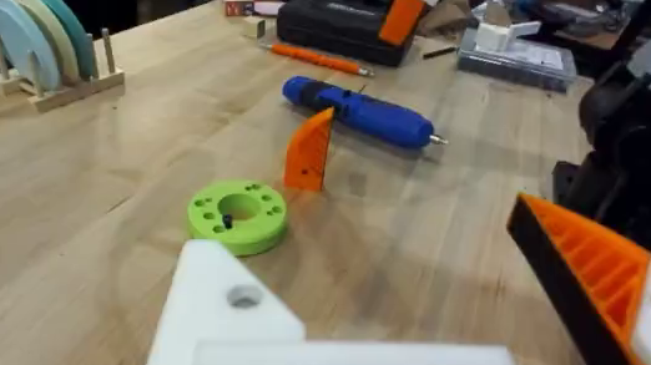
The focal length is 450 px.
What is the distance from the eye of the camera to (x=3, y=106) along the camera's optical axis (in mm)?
520

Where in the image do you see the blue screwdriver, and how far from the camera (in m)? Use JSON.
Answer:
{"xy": [359, 111], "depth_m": 0.558}

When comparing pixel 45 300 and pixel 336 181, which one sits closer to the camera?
pixel 45 300

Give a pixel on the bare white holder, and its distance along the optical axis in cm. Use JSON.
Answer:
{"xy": [232, 317], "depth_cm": 12.4}

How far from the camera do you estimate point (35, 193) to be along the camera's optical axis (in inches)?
16.02

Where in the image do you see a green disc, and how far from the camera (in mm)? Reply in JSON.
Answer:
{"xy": [237, 214], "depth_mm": 415}

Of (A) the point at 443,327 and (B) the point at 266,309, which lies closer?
(B) the point at 266,309

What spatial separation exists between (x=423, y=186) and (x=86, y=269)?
340 millimetres

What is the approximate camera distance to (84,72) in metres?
0.55

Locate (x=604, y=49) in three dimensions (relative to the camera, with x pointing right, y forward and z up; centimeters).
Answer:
(74.2, 125.0, 35.6)

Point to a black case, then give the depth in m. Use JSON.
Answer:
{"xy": [344, 24], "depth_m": 0.764}

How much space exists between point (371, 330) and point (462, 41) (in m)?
0.67

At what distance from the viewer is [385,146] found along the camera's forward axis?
564mm

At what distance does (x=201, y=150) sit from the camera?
50.1 centimetres

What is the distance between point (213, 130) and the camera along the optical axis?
0.54 meters

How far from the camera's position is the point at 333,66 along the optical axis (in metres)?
0.74

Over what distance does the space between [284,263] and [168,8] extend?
2.26m

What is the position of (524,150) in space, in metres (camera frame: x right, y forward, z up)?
(0.259, 0.606, 0.042)

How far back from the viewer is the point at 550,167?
22.78 inches

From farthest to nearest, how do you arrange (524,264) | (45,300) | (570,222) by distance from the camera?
(524,264)
(45,300)
(570,222)

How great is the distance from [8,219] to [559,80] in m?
0.81
